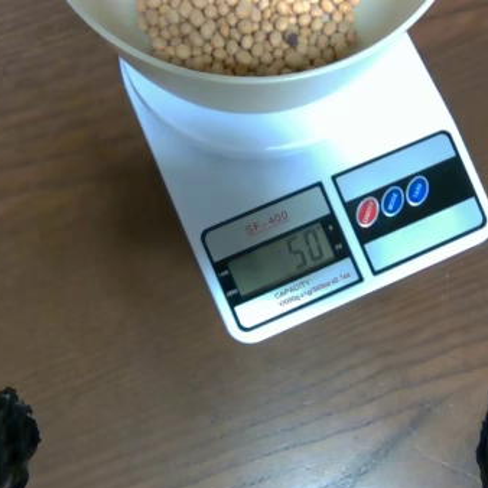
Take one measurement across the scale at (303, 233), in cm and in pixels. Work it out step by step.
Physical span: about 15.1 cm
Edges: (176, 208), (439, 97)
Span in the image = sqrt((439 - 176)^2 + (208 - 97)^2) = 285 px
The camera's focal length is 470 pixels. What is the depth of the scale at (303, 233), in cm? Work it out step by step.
Depth = focal length * physical span / span in the image = 470 * 15.1 / 285 = 24.9 cm
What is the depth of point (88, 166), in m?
0.263
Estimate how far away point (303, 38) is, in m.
0.222
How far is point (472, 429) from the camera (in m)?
0.246
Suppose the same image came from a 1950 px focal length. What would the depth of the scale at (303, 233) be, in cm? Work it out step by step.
Depth = focal length * physical span / span in the image = 1950 * 15.1 / 285 = 103.3 cm
